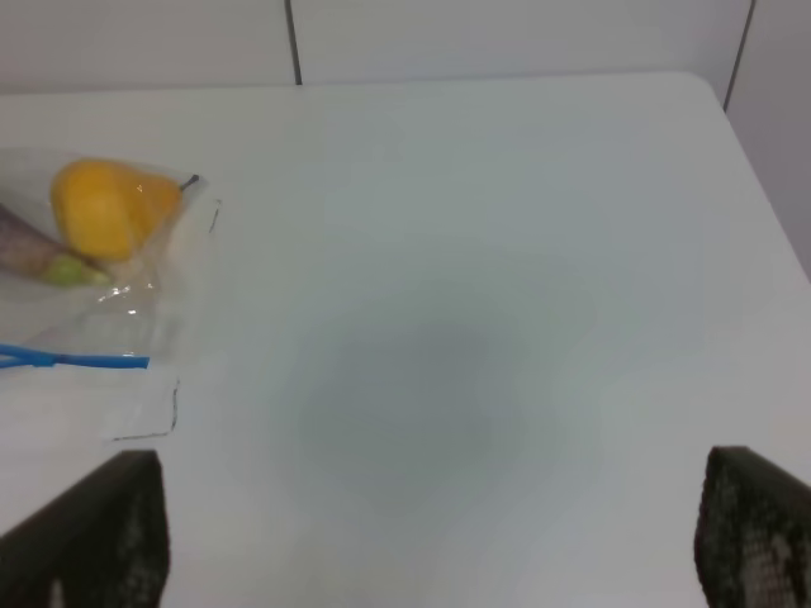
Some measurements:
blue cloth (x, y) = Not in view
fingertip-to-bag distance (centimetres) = 43.4
